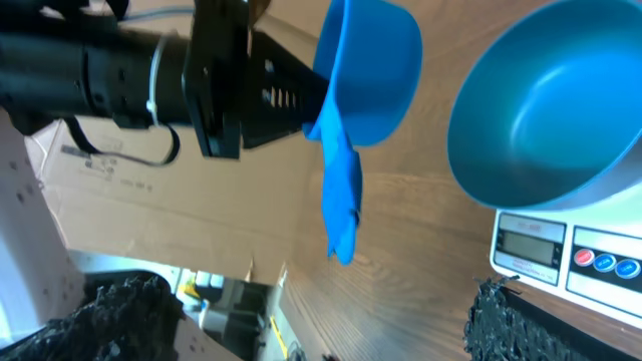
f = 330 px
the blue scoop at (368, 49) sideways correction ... Right: 2.3 cm
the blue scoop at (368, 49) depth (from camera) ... 15.4 cm
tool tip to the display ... 29.0 cm
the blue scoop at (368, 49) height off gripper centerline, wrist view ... Up: 6.3 cm
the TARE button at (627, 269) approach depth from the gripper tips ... 11.6 cm
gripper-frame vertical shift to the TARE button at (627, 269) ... Down: 8.6 cm
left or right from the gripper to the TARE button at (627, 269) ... Right
